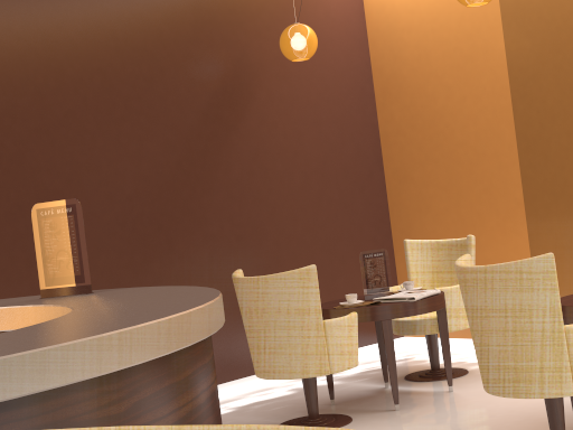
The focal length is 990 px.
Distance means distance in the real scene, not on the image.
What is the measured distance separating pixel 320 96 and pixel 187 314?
587cm

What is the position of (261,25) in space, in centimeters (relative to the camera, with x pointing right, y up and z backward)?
(-21, 157, -818)

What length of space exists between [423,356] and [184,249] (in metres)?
2.31

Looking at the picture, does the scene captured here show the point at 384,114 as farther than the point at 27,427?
Yes

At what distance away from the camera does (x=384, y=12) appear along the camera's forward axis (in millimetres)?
8747

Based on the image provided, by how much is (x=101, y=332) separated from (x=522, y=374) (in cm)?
263

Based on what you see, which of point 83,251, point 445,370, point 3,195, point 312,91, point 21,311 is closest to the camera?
point 21,311

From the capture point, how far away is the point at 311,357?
5.91 meters

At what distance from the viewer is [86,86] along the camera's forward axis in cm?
692

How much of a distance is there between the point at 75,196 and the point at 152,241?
0.74 m

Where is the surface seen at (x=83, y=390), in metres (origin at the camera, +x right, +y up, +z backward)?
(-0.50, -0.44, -2.48)

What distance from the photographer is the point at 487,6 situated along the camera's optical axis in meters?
7.84

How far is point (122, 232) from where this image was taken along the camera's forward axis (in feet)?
23.1

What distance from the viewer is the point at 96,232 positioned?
22.5 ft

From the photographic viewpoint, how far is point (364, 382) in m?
7.49

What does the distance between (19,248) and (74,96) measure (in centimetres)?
116

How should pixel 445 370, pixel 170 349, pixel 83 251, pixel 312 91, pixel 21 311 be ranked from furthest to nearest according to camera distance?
pixel 312 91
pixel 445 370
pixel 83 251
pixel 21 311
pixel 170 349

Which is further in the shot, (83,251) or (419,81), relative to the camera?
(419,81)

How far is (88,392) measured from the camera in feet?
8.17

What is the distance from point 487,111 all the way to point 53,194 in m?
3.50

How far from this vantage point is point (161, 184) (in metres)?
7.35

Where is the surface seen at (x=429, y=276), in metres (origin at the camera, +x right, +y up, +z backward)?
(1.11, -0.47, -7.72)

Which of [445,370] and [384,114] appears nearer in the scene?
[445,370]
